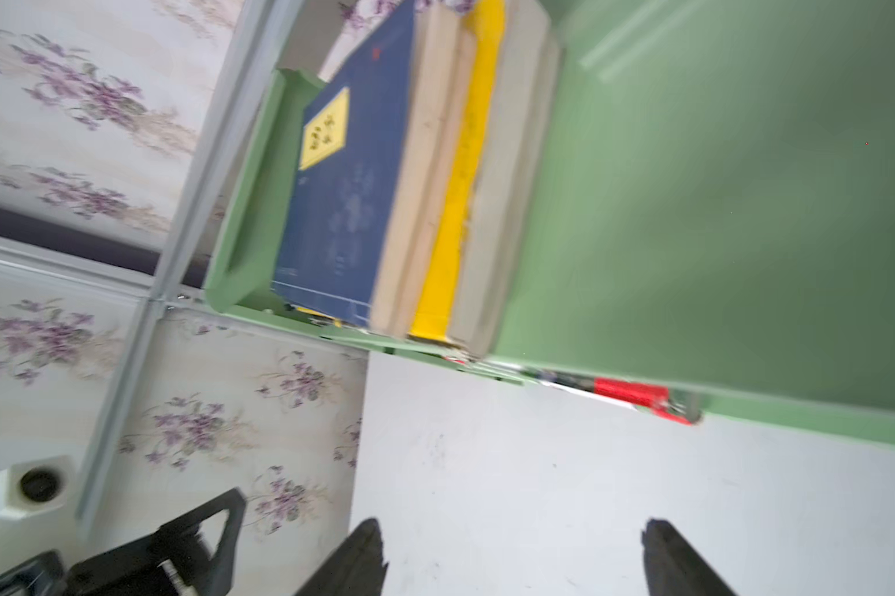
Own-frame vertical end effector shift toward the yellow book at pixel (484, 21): up
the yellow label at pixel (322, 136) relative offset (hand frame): 11.9cm to the left, then 7.4cm up, then 20.6cm forward
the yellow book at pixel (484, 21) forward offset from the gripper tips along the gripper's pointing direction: 14.6cm
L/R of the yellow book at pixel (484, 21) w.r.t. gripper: left
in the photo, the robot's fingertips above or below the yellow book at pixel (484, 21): below
